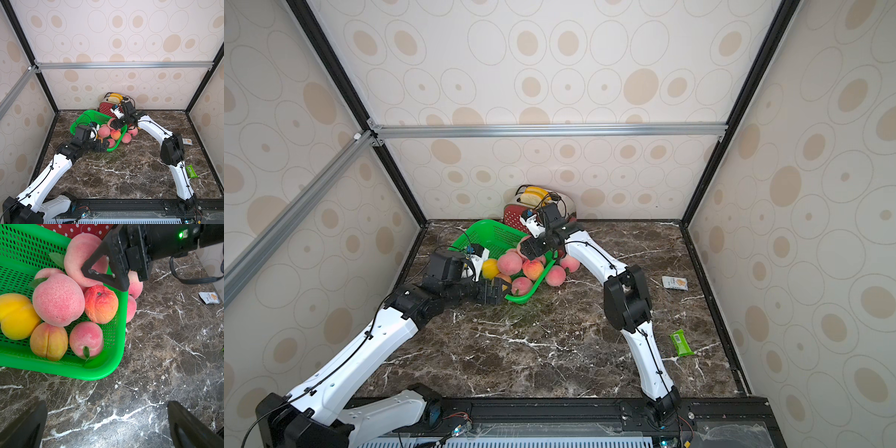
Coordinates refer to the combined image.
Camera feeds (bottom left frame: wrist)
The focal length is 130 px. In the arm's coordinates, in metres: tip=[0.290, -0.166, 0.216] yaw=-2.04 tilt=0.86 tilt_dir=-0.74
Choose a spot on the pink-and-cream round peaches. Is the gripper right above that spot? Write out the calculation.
Pink-and-cream round peaches: pixel (58, 301)
Where the gripper would land: (78, 391)
Error right in the image ≈ -0.051 m
Error up in the image ≈ 0.123 m
Image right, in the arm's axes = (cos(yaw), sin(yaw)) = (cos(-2.04), sin(-2.04)) = (-0.452, -0.892)
Image up, in the arm's axes = (-sin(yaw), cos(yaw)) = (0.892, -0.452)
Move = error right × image right + error up × image up = -0.051 × (-0.452, -0.892) + 0.123 × (0.892, -0.452) = (0.133, -0.010) m
New position = tip + move = (0.290, -0.166) + (0.133, -0.010) = (0.423, -0.176) m
Distance to move = √(0.133² + (-0.010)²) = 0.133 m
Lined up (within 0.02 m)? 0.133 ≥ 0.02, so no
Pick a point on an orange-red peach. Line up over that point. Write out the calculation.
Orange-red peach: pixel (101, 305)
Where the gripper would land: (78, 391)
Error right in the image ≈ 0.022 m
Error up in the image ≈ 0.147 m
Image right, in the arm's axes = (cos(yaw), sin(yaw)) = (cos(-2.04), sin(-2.04)) = (-0.452, -0.892)
Image up, in the arm's axes = (-sin(yaw), cos(yaw)) = (0.892, -0.452)
Move = error right × image right + error up × image up = 0.022 × (-0.452, -0.892) + 0.147 × (0.892, -0.452) = (0.121, -0.086) m
New position = tip + move = (0.290, -0.166) + (0.121, -0.086) = (0.411, -0.252) m
Distance to move = √(0.121² + (-0.086)²) = 0.148 m
Lined up to begin with (within 0.02 m)? 0.148 ≥ 0.02, so no
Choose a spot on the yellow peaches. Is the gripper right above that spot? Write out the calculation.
Yellow peaches: pixel (15, 314)
Where the gripper would land: (78, 391)
Error right in the image ≈ -0.123 m
Error up in the image ≈ 0.121 m
Image right, in the arm's axes = (cos(yaw), sin(yaw)) = (cos(-2.04), sin(-2.04)) = (-0.452, -0.892)
Image up, in the arm's axes = (-sin(yaw), cos(yaw)) = (0.892, -0.452)
Move = error right × image right + error up × image up = -0.123 × (-0.452, -0.892) + 0.121 × (0.892, -0.452) = (0.164, 0.055) m
New position = tip + move = (0.290, -0.166) + (0.164, 0.055) = (0.454, -0.111) m
Distance to move = √(0.164² + 0.055²) = 0.173 m
Lined up (within 0.02 m)? 0.173 ≥ 0.02, so no
